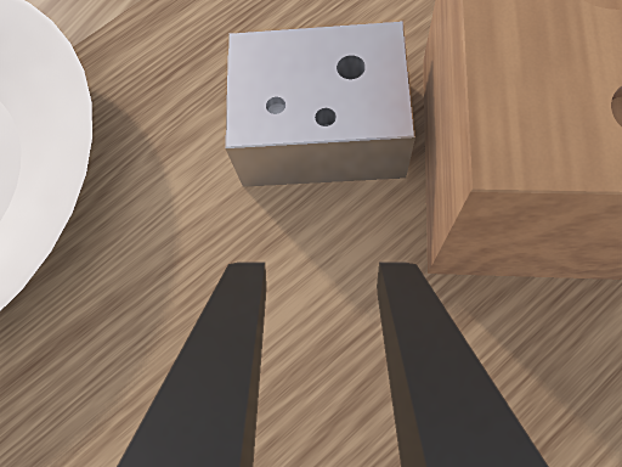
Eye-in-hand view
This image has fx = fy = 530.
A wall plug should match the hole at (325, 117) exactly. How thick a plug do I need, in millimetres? about 7 millimeters
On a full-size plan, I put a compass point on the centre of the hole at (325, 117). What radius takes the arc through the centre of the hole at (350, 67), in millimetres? about 22 millimeters
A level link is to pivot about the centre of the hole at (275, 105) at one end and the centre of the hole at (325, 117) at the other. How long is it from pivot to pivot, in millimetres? about 18 millimeters
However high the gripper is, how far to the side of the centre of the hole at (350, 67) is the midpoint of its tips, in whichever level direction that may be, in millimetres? about 92 millimeters
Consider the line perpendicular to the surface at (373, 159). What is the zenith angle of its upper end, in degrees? about 90 deg
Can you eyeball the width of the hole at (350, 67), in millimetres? about 10 millimeters
